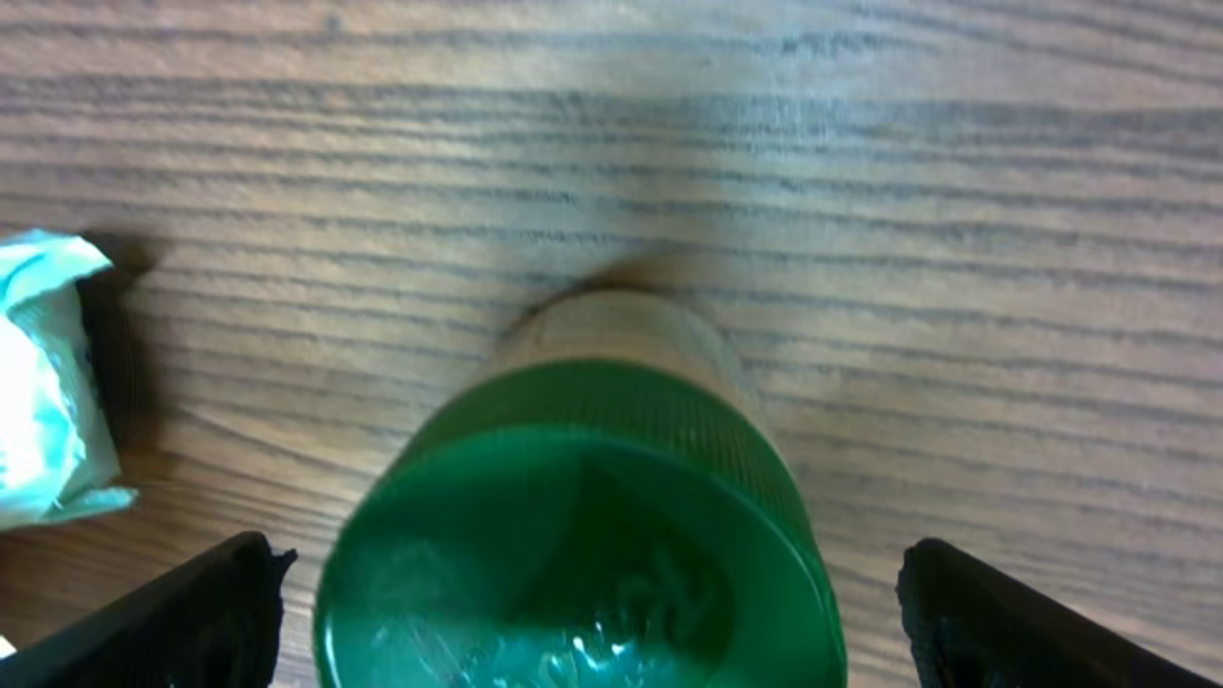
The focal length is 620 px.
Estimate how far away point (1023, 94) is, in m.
0.132
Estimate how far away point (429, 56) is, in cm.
14.0
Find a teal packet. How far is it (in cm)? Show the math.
Location: (58, 448)
Edges: (67, 236), (67, 518)
Span in the image = 518 - 236 = 282 px
Physical span ~ 6.3 cm
Depth = focal length * physical span / span in the image = 620 * 6.3 / 282 = 13.9 cm
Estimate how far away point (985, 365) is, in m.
0.146
